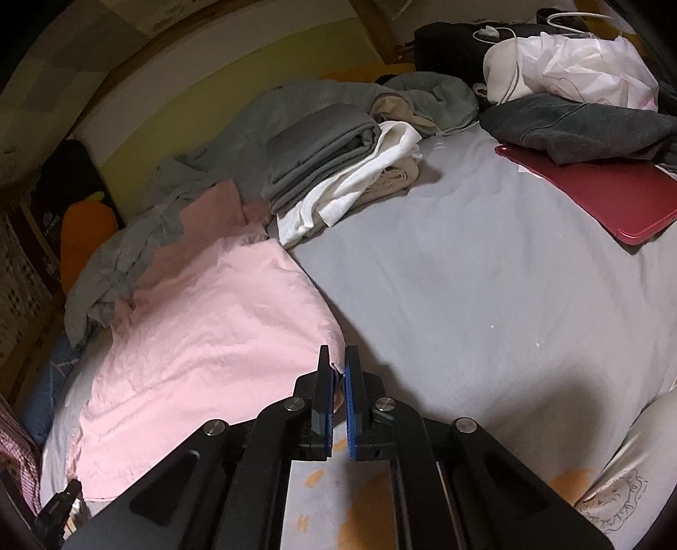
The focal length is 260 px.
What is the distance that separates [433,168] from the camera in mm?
282

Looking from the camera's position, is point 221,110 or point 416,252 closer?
point 416,252

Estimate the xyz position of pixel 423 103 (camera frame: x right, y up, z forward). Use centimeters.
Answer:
(17.4, 37.2, 41.6)

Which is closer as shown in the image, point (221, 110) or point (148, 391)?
point (148, 391)

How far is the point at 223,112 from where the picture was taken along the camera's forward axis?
2.611ft

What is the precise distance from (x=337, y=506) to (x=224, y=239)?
356 millimetres

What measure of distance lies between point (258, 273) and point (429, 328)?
0.181m

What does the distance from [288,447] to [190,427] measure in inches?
5.80

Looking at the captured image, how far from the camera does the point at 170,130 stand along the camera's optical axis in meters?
0.755

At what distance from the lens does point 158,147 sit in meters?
0.767

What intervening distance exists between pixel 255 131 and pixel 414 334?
78.0cm

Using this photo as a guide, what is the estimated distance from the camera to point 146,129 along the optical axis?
709mm

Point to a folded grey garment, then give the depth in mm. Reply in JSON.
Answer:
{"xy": [322, 144], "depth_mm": 258}

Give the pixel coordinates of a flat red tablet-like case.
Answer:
(601, 195)

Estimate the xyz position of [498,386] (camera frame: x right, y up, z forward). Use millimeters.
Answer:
(78, -49, 104)

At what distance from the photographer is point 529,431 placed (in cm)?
8.0

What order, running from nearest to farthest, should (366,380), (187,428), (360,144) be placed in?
(366,380) → (187,428) → (360,144)

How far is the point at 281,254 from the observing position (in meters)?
0.253

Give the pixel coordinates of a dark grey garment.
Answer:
(584,123)

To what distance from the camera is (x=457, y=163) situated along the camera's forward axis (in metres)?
0.261

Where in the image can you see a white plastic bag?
(593, 72)
